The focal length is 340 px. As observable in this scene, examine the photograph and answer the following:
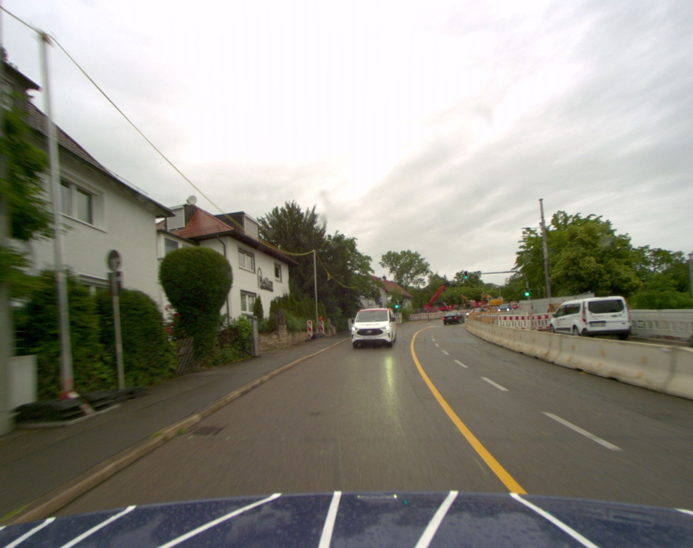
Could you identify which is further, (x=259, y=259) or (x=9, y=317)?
(x=259, y=259)

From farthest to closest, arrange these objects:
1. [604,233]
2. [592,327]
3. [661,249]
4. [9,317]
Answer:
[661,249], [604,233], [592,327], [9,317]

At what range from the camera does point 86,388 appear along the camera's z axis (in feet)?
20.1

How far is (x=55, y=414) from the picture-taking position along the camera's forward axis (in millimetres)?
4613

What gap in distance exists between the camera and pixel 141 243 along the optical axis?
12613 mm

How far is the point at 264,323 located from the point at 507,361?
1232 cm

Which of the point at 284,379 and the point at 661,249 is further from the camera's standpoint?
the point at 661,249

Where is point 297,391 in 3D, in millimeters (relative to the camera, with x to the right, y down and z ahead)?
(-1137, 2694, 7561)

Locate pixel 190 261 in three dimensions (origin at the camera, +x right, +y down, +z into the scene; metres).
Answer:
(-4.46, -0.32, 9.81)

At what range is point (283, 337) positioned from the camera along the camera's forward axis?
18222 millimetres

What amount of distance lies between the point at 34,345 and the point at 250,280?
16.0 metres

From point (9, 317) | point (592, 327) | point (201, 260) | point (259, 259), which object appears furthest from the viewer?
point (259, 259)

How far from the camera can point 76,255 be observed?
384 inches

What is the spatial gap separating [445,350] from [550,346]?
5203mm

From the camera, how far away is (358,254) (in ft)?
115

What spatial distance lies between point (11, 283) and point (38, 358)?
1654 millimetres

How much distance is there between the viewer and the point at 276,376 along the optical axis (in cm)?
916

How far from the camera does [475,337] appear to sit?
20955 mm

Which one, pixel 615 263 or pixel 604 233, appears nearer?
pixel 615 263

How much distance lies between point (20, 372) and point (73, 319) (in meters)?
1.31

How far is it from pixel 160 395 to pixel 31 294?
3128 mm

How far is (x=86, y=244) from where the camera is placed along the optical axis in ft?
33.5

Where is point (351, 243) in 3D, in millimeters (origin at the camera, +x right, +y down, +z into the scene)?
(435, -3003, 35821)
